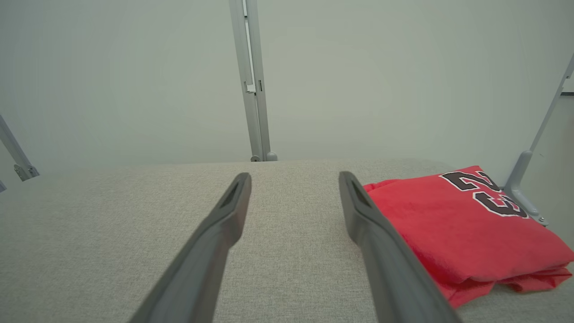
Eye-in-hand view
(1) what depth is the spot at (450, 128) at
No need to be exact. Tell me briefly.
Solution: Seen from the camera, the spot at (450, 128) lies at a depth of 75cm.
(2) What's the distance from my viewpoint to the red garment at (449, 229)? No need to be exact. Tell me briefly. Write "absent" for anything that's not in the picture.
Solution: The distance from the camera to the red garment at (449, 229) is 23cm.
